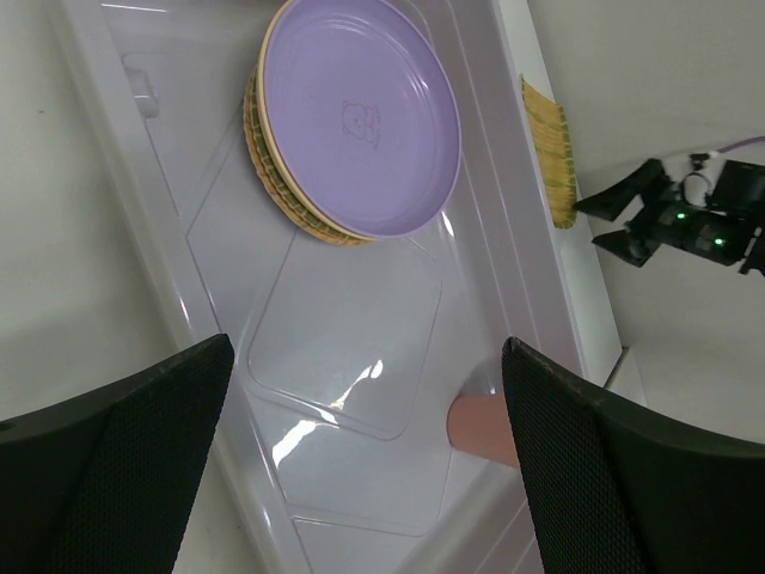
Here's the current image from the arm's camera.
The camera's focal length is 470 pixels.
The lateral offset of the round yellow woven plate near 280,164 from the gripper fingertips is 7 centimeters to the left.
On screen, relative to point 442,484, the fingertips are higher.
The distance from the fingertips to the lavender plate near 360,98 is 30 centimeters.
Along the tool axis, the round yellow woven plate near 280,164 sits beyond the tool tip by 19 centimeters.
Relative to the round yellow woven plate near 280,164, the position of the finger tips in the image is lower.
